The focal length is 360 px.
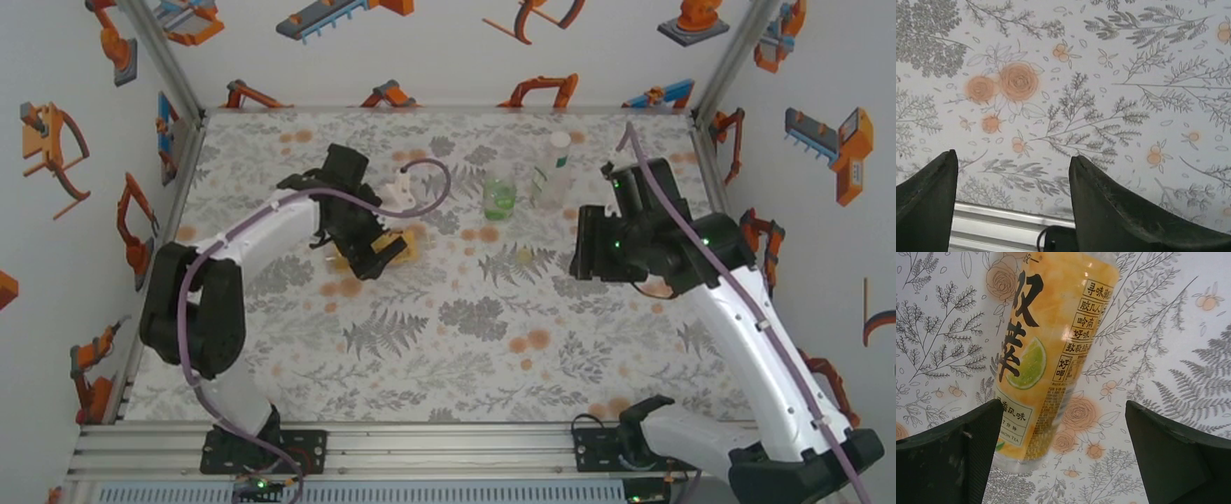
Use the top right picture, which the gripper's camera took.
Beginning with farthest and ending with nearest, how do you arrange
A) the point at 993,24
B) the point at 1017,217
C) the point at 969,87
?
the point at 1017,217 → the point at 969,87 → the point at 993,24

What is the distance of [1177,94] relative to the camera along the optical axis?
359mm

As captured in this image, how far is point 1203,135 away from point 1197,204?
0.075 meters

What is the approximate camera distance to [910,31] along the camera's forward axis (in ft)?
1.170

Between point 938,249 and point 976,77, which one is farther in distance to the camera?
point 976,77

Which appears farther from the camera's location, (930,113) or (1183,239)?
(930,113)

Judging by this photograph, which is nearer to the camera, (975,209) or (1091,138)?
(1091,138)

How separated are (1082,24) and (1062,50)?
0.099 ft

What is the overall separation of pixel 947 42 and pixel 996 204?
7.43 inches

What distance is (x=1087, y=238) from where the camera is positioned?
0.113 meters

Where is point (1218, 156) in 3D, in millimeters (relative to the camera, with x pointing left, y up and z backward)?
(-149, -29, -376)

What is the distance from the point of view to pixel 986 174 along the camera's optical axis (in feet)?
1.322

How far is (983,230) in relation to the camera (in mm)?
428

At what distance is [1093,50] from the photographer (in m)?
0.351

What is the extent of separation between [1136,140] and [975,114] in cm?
16.9

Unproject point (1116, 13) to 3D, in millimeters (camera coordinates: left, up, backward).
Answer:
(-48, 103, -339)

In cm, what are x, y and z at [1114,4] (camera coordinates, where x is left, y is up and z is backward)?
(-4.6, 11.1, -33.6)

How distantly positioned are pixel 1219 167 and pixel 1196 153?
0.087ft

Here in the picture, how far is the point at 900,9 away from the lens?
13.79 inches

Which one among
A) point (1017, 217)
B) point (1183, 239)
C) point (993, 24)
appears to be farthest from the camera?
point (1017, 217)

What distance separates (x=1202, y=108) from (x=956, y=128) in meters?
0.248

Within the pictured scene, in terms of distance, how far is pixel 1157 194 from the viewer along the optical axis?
394mm

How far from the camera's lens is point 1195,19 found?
0.337 meters
